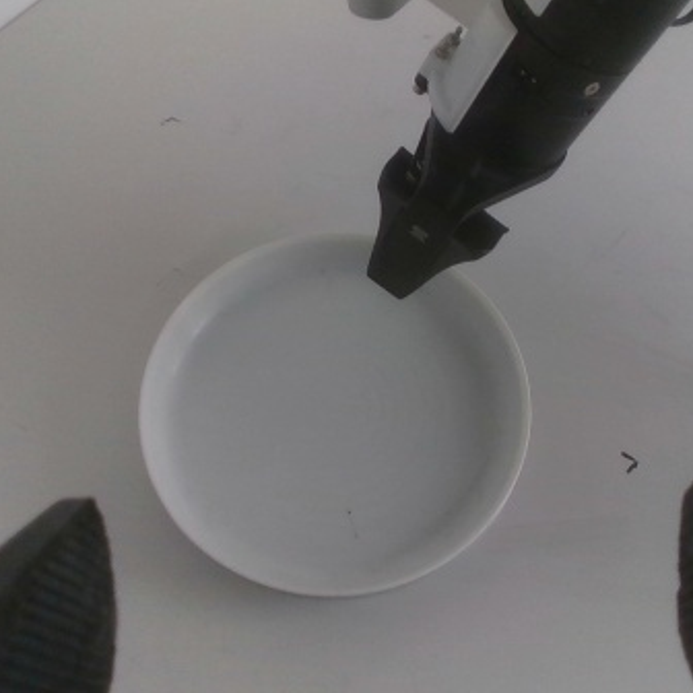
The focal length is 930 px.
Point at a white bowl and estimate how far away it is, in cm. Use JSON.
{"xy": [337, 413], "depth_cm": 48.1}
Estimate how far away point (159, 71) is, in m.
0.62
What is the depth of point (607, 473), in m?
0.46
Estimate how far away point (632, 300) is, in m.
0.52
